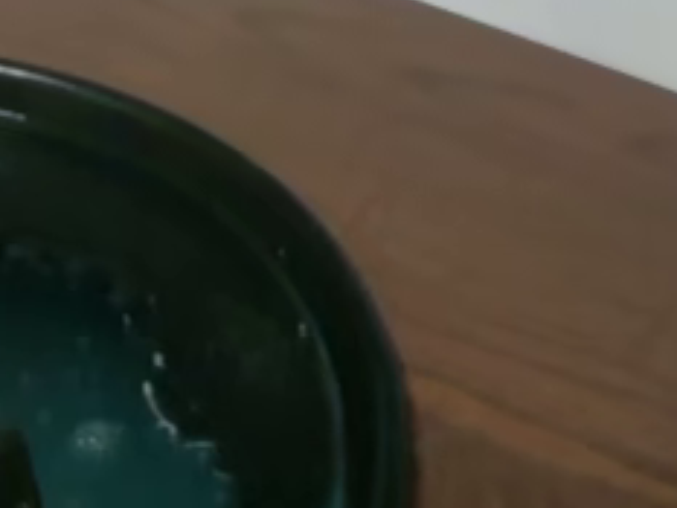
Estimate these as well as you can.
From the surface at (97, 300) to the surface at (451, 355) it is 0.130 meters.
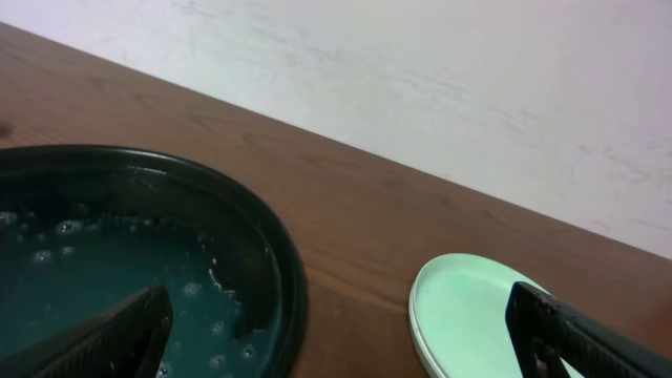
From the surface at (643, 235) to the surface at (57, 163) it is 0.860 meters.
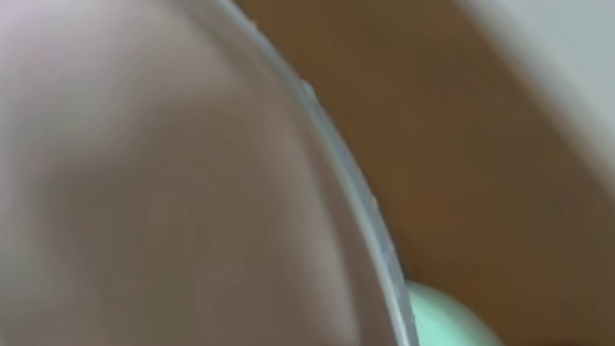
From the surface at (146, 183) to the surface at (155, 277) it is 0.020 meters.
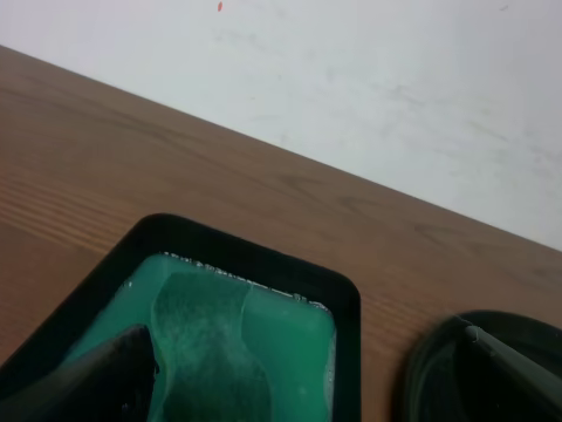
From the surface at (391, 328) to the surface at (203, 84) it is 0.427 meters.
